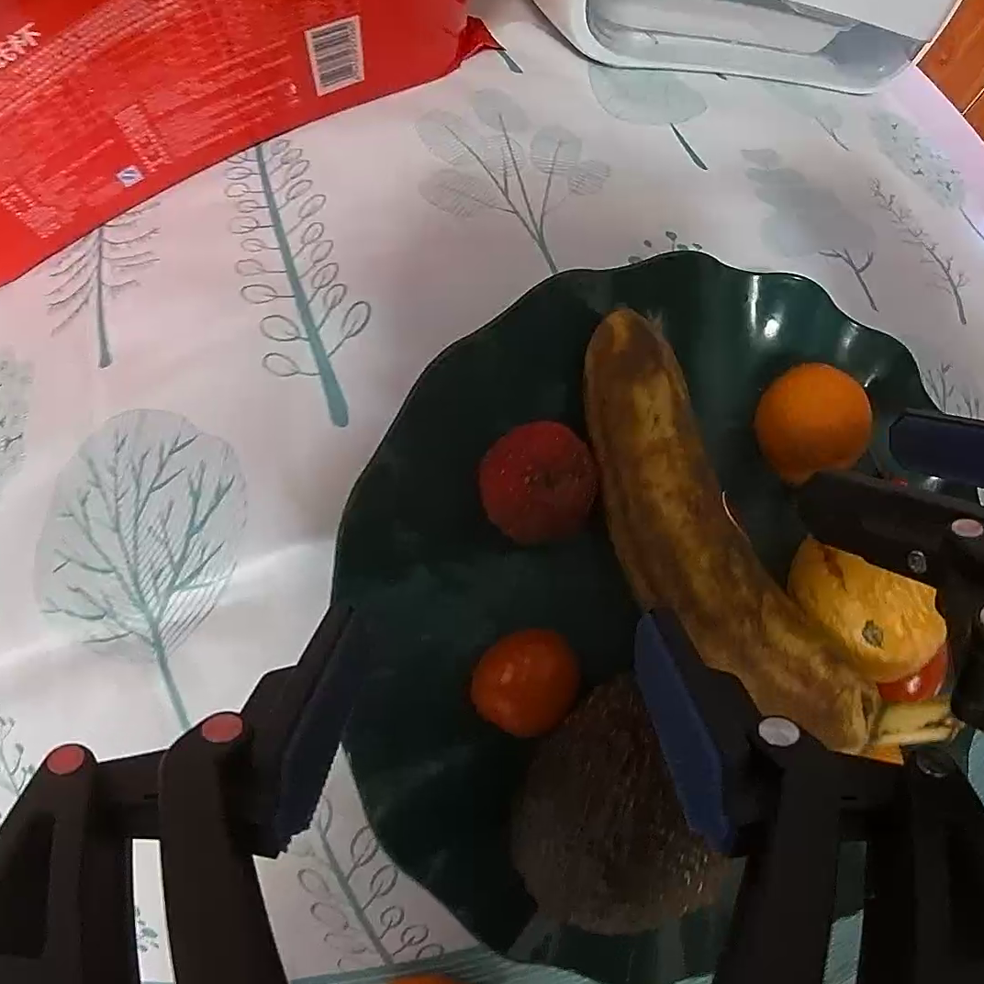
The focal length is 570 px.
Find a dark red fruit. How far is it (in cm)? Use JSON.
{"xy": [540, 478], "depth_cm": 14.8}
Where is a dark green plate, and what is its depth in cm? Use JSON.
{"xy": [438, 586], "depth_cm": 15.6}
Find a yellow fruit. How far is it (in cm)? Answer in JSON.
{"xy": [881, 615], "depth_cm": 12.1}
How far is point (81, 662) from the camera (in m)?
0.156
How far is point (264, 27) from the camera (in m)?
0.147
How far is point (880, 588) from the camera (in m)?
0.121
